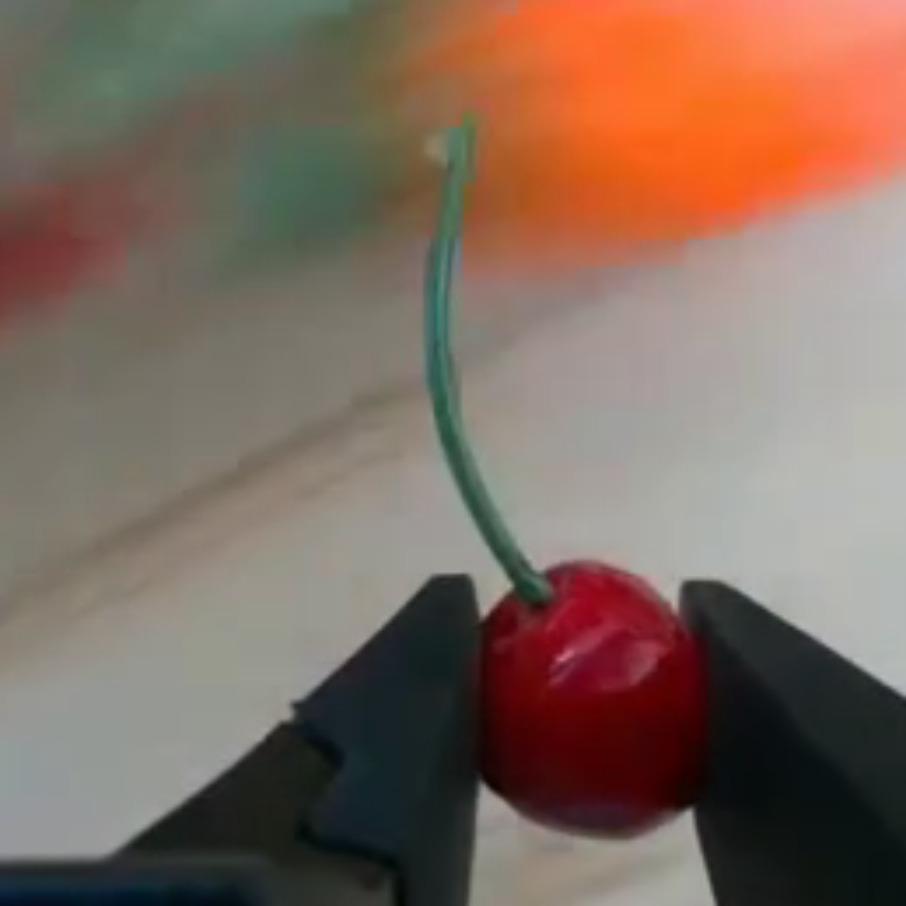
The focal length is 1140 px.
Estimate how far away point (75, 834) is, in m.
0.16
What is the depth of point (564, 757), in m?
0.09
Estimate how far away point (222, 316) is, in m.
0.16
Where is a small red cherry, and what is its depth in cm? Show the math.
Position in the image: (596, 704)
Edge pixels: (592, 564), (592, 834)
Size in the image = 834 - 564 = 270 px
Actual size ~ 2.2 cm
Depth = focal length * actual size / size in the image = 1140 * 2.2 / 270 = 9.3 cm
